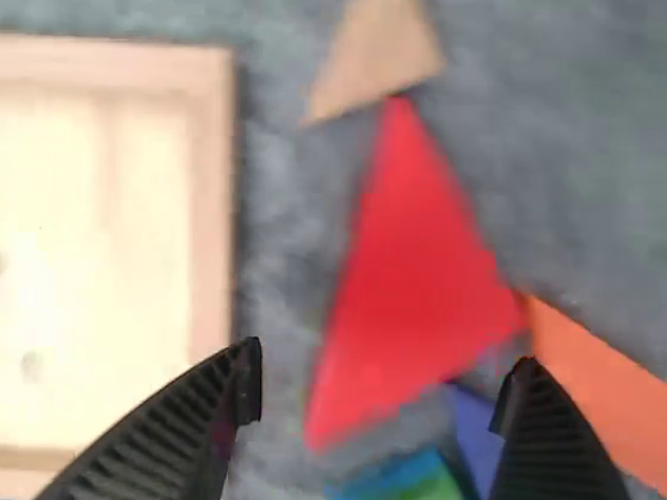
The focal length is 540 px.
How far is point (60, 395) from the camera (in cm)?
15.4
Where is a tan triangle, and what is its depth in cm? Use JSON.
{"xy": [375, 49], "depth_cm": 12.4}
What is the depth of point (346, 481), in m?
0.162
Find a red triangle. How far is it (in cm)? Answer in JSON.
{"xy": [411, 283], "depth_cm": 13.8}
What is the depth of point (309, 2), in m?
0.131
